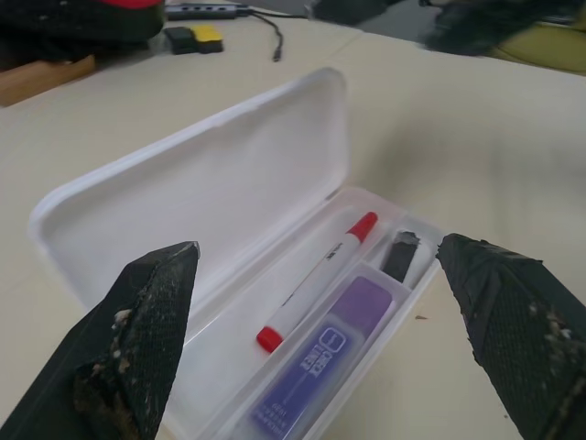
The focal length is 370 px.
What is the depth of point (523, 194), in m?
0.31
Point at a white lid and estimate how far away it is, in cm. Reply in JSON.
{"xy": [229, 182], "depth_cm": 19.0}
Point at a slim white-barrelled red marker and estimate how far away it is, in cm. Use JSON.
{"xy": [298, 304], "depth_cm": 21.9}
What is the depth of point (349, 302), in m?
0.22
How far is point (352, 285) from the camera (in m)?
0.23
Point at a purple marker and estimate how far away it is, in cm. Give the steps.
Pixel: (296, 398)
Edge pixels: (295, 353), (337, 387)
Apparent size = √((337 − 295)² + (387 − 353)²) = 54 px
True size ≈ 2.7 cm
Depth = focal length × true size / apparent size = 370 × 2.7 / 54 = 18.5 cm
